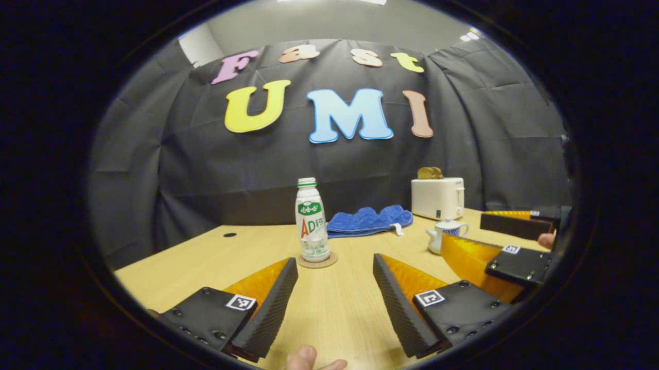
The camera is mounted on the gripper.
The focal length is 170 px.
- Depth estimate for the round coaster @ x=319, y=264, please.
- The round coaster @ x=319, y=264 sits about 0.318 m away.
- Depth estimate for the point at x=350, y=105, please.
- The point at x=350, y=105 sits about 0.661 m away.
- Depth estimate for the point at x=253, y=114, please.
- The point at x=253, y=114 sits about 0.650 m away.
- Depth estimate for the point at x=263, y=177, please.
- The point at x=263, y=177 sits about 0.668 m away.
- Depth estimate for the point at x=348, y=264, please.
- The point at x=348, y=264 sits about 0.314 m away.
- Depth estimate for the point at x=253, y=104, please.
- The point at x=253, y=104 sits about 0.647 m away.
